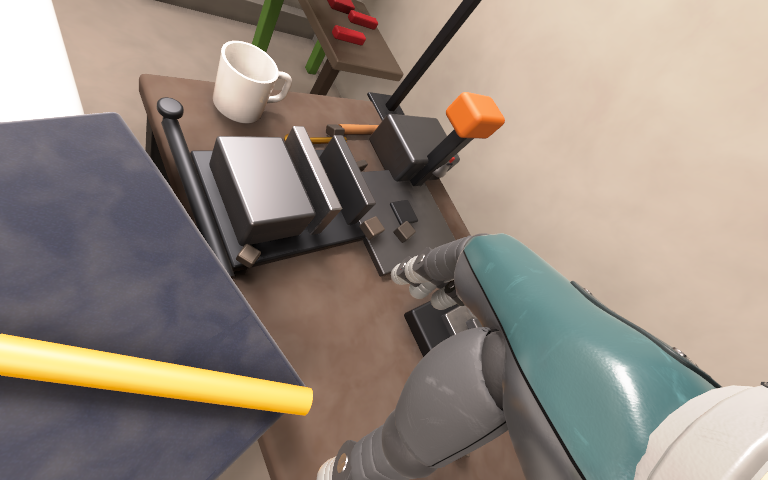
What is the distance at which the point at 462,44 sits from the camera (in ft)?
4.257

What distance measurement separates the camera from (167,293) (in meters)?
0.318

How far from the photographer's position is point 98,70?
3.847 ft

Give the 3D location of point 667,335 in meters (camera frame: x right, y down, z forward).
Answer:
(0.858, 0.289, 0.998)

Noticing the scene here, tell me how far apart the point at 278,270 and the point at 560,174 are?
1042 millimetres

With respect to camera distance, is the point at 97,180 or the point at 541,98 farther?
the point at 541,98

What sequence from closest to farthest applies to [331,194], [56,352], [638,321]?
[56,352] → [331,194] → [638,321]

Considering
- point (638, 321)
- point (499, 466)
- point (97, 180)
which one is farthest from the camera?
point (638, 321)

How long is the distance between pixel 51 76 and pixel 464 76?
1.268m

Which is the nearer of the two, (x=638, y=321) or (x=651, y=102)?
(x=651, y=102)

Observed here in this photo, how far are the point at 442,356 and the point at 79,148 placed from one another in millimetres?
415

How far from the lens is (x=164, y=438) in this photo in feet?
0.883

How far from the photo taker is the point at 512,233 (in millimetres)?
1294

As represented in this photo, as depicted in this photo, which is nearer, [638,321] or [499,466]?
[499,466]

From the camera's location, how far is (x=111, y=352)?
0.274 m

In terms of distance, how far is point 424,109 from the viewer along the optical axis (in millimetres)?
1486

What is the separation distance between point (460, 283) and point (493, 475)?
1.742ft

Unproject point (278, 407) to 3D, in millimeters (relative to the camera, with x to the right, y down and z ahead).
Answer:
(-99, 158, 311)

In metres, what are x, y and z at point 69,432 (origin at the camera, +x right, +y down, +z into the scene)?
(-0.230, 0.141, 0.241)

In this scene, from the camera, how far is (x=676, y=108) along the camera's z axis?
0.891m

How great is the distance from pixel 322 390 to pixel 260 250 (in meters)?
0.198

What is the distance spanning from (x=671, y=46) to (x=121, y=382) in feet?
4.284

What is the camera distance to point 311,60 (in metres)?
1.769
